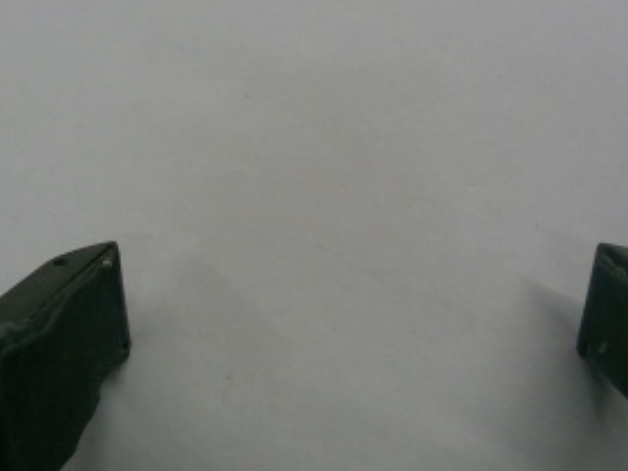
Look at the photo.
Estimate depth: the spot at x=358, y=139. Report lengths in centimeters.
12.3

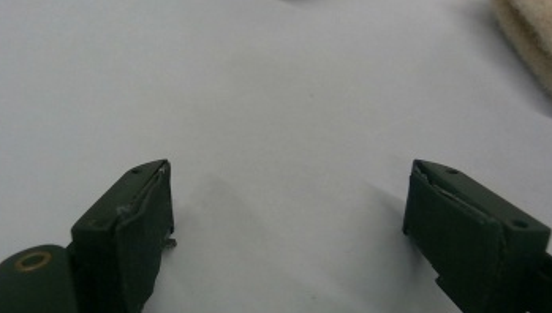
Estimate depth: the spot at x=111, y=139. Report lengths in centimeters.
12.0

